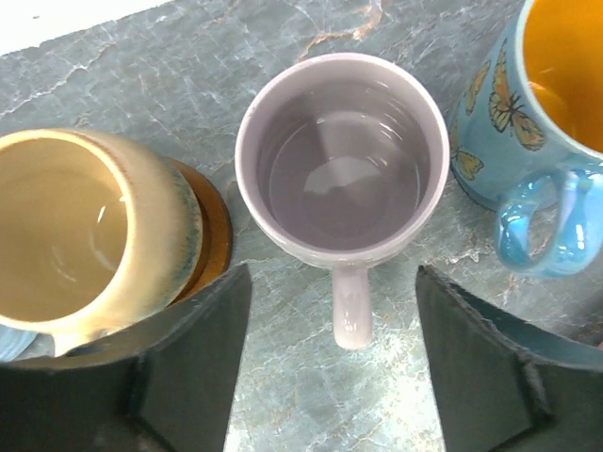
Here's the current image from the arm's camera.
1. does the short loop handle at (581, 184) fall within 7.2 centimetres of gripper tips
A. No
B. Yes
A
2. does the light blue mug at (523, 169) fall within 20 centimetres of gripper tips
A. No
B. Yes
B
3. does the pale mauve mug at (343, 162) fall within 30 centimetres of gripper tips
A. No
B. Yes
B
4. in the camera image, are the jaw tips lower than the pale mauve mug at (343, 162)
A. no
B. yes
B
